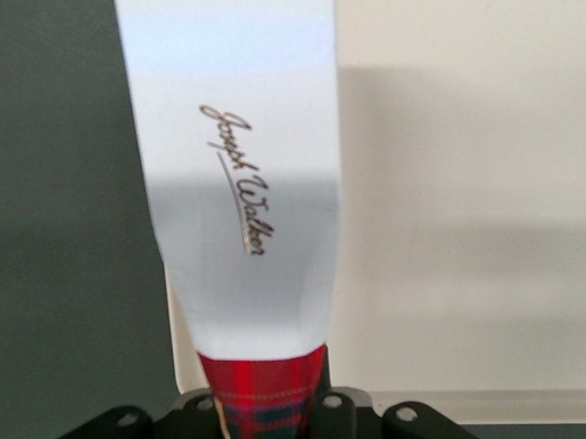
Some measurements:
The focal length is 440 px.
- For the log: distance between the tray located at (509, 170) and the spot at pixel (325, 308), in centimetres? Number only.
= 21.7
- Compute the norm of the vector from the spot at pixel (426, 328) to the spot at pixel (347, 305). Report lengths in centimetres. Number only.
= 5.5
- Out of the spot at pixel (504, 333) and the spot at pixel (286, 51), which one is the farther away?
= spot at pixel (504, 333)
